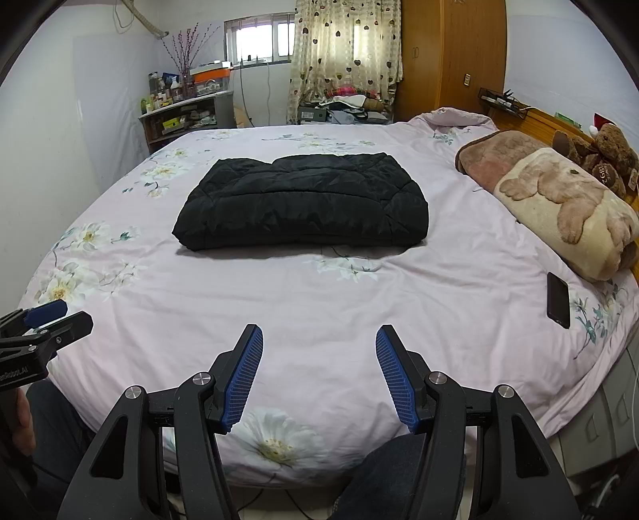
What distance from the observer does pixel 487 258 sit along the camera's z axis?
429 mm

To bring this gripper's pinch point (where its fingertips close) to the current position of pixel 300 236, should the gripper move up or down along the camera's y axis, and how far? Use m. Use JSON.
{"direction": "up", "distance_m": 0.091}

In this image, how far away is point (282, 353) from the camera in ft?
0.980

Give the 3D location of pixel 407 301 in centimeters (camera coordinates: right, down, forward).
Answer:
(13.8, 5.2, 36.0)

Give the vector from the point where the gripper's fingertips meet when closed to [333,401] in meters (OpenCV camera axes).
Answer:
(0.017, 0.115, 0.122)

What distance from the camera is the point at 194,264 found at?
1.369 feet

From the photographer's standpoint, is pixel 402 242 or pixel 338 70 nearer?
pixel 402 242

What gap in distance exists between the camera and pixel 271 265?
1.379ft

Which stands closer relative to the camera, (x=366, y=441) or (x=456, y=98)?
(x=366, y=441)

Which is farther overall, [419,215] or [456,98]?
[456,98]

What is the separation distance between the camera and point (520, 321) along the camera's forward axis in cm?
31.3

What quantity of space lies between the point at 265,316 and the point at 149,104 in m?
2.143

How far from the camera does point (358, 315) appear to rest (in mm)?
346

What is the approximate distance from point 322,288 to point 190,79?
7.294 feet

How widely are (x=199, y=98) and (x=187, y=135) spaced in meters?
0.612

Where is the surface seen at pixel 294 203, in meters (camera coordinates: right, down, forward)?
(-0.040, -0.109, 0.408)

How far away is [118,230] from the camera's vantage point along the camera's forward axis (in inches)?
18.85

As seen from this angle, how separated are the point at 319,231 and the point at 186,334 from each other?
0.893 feet

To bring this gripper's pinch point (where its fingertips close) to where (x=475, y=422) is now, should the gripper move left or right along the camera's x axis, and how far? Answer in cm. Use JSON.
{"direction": "right", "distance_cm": 5.4}

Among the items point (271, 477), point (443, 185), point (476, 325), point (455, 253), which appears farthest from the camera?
point (443, 185)

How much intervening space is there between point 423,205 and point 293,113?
1795 millimetres

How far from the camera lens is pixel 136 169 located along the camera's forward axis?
2.423ft

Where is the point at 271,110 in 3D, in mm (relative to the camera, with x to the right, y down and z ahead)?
(-417, -1410, 1855)

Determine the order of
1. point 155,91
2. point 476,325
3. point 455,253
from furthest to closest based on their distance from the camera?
point 155,91 → point 455,253 → point 476,325

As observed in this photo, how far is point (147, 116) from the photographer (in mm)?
1345

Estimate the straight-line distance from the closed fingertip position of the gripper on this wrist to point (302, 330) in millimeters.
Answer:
205

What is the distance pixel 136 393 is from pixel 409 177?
0.575m
